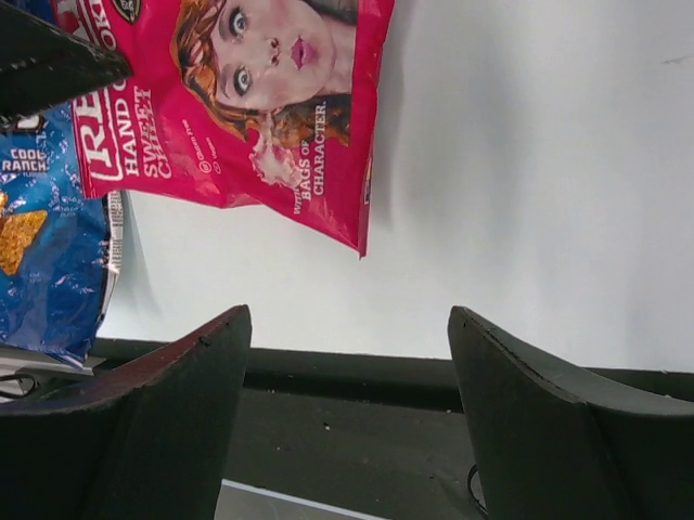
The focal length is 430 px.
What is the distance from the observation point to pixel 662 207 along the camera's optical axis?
211 millimetres

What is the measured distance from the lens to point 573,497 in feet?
0.229

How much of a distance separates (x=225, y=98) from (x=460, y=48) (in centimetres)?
13.3

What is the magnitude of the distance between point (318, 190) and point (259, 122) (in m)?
0.050

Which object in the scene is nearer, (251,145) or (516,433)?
(516,433)

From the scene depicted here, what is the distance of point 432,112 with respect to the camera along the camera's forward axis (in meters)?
0.242

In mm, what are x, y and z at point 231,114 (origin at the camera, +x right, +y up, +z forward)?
(-67, 83, 241)

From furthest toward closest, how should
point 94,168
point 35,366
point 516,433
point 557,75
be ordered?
point 35,366, point 94,168, point 557,75, point 516,433

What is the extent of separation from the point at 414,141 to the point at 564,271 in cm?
11.6

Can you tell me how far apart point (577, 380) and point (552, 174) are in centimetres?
17.6

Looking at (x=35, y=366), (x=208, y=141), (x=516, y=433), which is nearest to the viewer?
(x=516, y=433)

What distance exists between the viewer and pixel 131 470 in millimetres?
73

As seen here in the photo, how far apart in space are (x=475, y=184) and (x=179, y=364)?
0.661ft

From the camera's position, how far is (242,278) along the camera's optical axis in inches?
13.71

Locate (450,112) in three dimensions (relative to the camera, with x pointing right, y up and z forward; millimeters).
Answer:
(58, 83, 238)

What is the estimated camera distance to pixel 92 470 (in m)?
0.062

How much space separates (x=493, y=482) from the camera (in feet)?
0.342

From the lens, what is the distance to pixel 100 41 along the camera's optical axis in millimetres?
261

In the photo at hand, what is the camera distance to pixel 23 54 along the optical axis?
0.228 metres

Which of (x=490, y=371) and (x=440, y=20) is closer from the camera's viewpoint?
(x=490, y=371)

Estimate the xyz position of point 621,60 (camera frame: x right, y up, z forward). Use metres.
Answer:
(0.131, 0.095, 0.198)

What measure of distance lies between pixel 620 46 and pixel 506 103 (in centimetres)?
5.5
